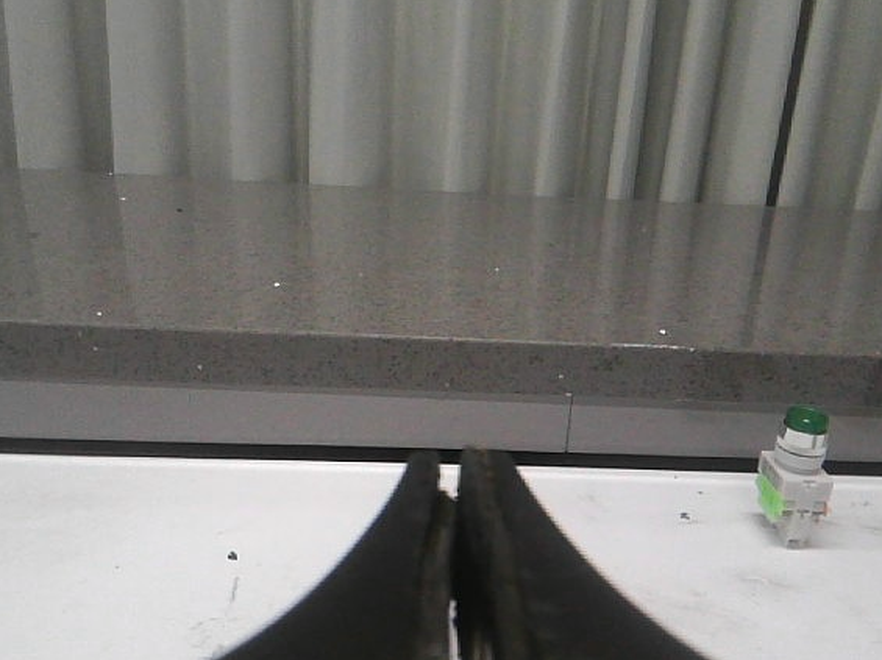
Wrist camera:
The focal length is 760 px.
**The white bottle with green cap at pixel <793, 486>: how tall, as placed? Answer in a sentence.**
As it sits, the white bottle with green cap at pixel <793, 486> is 8.2cm tall.

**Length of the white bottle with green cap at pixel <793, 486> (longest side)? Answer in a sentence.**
The physical length of the white bottle with green cap at pixel <793, 486> comes to roughly 8.6cm.

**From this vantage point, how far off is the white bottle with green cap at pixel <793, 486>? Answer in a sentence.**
The white bottle with green cap at pixel <793, 486> lies at roughly 45.2cm from the camera.

